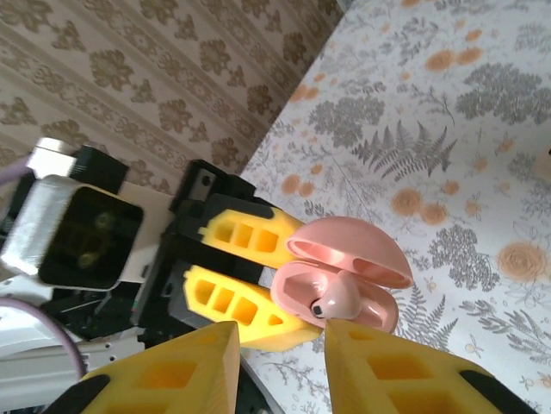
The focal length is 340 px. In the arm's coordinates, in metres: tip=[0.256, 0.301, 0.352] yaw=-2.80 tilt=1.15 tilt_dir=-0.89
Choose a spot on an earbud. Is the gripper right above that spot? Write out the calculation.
Earbud: pixel (340, 297)
Going straight down, the gripper lands at: (493, 398)
Gap right in the picture ≈ 0.006 m (as if seen from straight overhead; perspective puts the point's pixel left of the landing spot)
Gap up in the picture ≈ 0.016 m
Picture right, in the arm's axes = (cos(yaw), sin(yaw)) = (cos(-2.80), sin(-2.80)) = (-0.942, -0.335)
Picture up, in the arm's axes = (-sin(yaw), cos(yaw)) = (0.335, -0.942)
Move = gap right * picture right + gap up * picture up = 0.006 * (-0.942, -0.335) + 0.016 * (0.335, -0.942) = (0.000, -0.017) m
New position = tip + move = (0.256, 0.301) + (0.000, -0.017) = (0.256, 0.284) m
Length of the move = sqrt(0.000^2 + (-0.017)^2) = 0.017 m
Lined up (within 0.02 m)? 0.017 < 0.02, so yes
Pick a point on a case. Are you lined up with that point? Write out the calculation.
Case: pixel (379, 306)
Going straight down, the gripper lands at: (493, 398)
Gap right in the picture ≈ 0.014 m (as if seen from straight overhead; perspective puts the point's pixel left of the landing spot)
Gap up in the picture ≈ 0.015 m
Picture right, in the arm's axes = (cos(yaw), sin(yaw)) = (cos(-2.80), sin(-2.80)) = (-0.942, -0.335)
Picture up, in the arm's axes = (-sin(yaw), cos(yaw)) = (0.335, -0.942)
Move = gap right * picture right + gap up * picture up = 0.014 * (-0.942, -0.335) + 0.015 * (0.335, -0.942) = (-0.008, -0.019) m
New position = tip + move = (0.256, 0.301) + (-0.008, -0.019) = (0.248, 0.282) m
Length of the move = sqrt((-0.008)^2 + (-0.019)^2) = 0.021 m
Lined up (within 0.02 m)? 0.021 >= 0.02, so no
